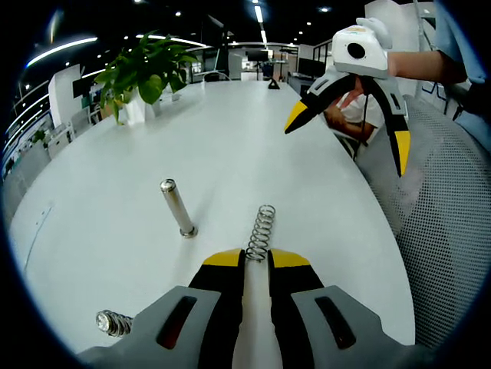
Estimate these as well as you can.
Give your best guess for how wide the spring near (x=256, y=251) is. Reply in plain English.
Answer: About 0.016 m, judging by the image.
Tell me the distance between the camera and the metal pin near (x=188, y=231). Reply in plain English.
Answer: Somewhere near 0.129 m.
